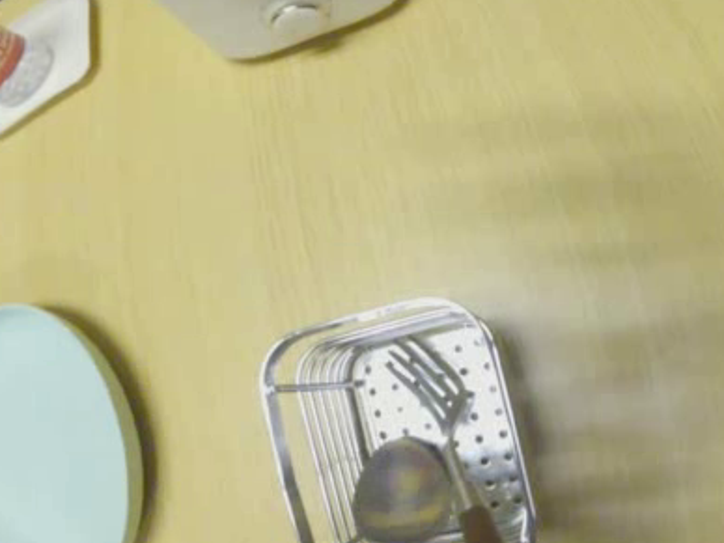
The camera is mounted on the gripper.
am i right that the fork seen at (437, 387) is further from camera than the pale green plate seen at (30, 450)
No.
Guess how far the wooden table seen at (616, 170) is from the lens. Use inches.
11.0
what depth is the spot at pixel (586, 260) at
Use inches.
10.8
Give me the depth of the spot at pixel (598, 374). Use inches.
10.2
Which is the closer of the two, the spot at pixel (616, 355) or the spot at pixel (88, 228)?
spot at pixel (616, 355)
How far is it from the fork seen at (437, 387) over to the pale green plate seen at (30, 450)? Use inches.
10.7
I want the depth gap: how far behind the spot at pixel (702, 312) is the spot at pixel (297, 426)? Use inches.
1.7
